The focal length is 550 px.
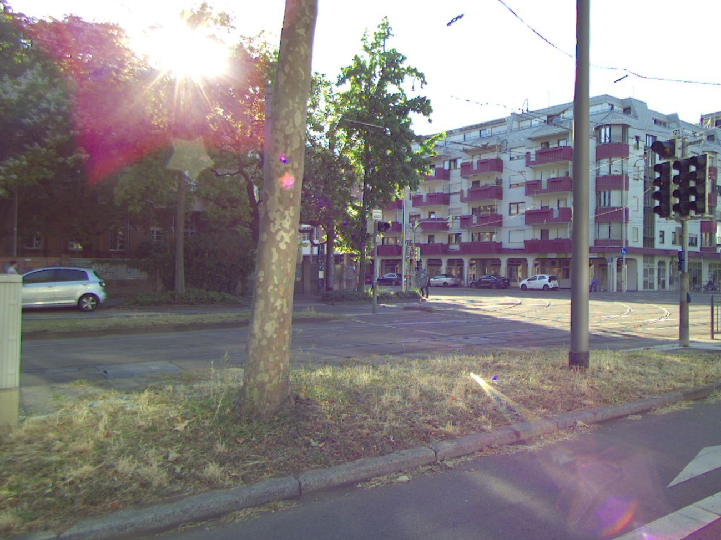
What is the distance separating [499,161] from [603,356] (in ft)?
170

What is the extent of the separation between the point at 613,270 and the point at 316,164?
3774 centimetres

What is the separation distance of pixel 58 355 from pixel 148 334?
113 inches

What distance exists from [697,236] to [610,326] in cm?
5434

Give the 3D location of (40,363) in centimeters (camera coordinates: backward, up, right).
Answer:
(-877, -139, -497)

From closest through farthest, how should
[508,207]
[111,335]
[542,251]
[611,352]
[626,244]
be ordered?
1. [611,352]
2. [111,335]
3. [626,244]
4. [542,251]
5. [508,207]

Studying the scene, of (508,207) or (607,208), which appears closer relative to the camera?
(607,208)

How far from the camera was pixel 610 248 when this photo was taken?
4814 cm

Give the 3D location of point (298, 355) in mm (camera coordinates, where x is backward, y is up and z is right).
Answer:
(-9583, -1432, -1075)

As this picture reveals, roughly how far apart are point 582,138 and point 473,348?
3.80 m

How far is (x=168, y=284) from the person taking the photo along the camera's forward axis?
26.9 metres

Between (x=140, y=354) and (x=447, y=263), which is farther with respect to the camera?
(x=447, y=263)

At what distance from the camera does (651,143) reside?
431 inches

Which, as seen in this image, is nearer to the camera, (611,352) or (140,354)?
(611,352)

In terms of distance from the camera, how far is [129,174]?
70.3 feet

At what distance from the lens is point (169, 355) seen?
31.5ft

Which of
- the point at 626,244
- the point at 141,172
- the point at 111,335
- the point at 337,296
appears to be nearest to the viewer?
the point at 111,335

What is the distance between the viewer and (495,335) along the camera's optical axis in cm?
1270

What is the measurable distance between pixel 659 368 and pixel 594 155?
46887 millimetres

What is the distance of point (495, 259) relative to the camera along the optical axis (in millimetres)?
62030

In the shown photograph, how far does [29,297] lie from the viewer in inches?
753

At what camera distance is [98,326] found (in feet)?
41.4

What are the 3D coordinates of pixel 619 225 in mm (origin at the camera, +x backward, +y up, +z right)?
(-47412, 3784, 22930)
